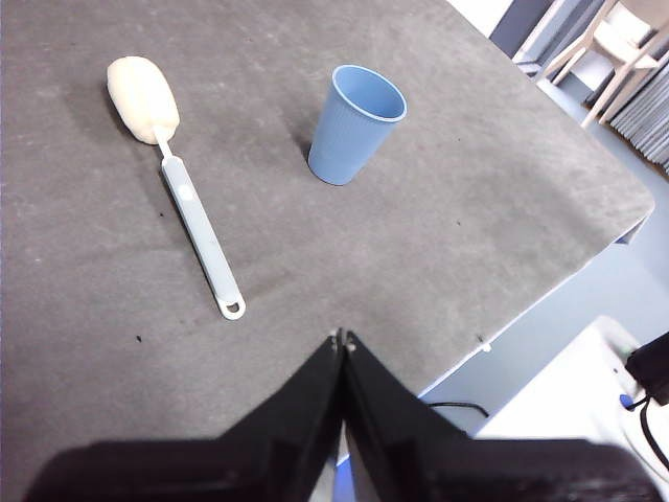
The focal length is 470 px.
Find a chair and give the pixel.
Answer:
[616,42]

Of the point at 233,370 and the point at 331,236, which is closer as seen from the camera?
the point at 233,370

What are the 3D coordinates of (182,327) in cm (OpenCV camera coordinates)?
(-12.0, 5.7, 35.8)

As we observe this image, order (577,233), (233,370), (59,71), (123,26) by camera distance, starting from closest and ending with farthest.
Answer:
(233,370) → (59,71) → (123,26) → (577,233)

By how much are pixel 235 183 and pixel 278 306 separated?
14.3cm

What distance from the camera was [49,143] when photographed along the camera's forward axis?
41.0 centimetres

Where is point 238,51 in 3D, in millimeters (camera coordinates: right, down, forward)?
(-133, -256, 611)

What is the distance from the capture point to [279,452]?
60 millimetres

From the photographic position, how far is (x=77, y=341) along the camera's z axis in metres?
0.32

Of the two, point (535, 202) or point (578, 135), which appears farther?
point (578, 135)

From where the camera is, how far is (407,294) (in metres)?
0.47

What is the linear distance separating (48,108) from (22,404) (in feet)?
0.90

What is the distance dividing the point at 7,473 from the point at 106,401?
62 millimetres

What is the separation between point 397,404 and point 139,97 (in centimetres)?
42.5

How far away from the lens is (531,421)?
1.457 ft

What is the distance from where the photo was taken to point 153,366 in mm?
333

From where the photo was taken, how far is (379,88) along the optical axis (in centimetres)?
49.6

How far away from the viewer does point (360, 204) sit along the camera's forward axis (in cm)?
52.6
